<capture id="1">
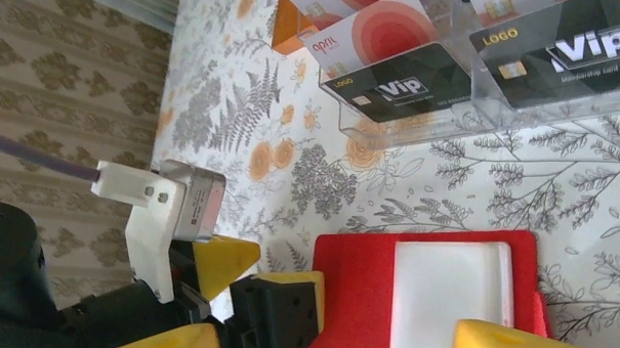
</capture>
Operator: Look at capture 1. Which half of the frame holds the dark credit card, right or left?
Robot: right
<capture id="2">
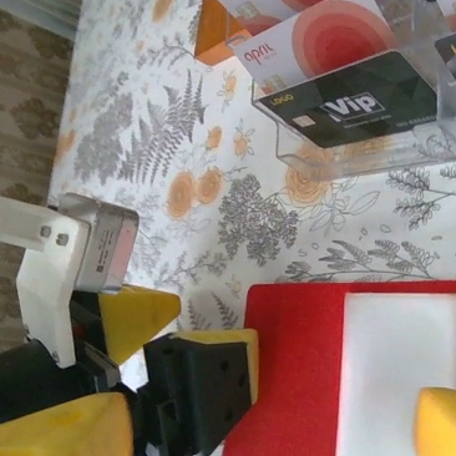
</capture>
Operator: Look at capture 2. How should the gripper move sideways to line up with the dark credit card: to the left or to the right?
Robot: right
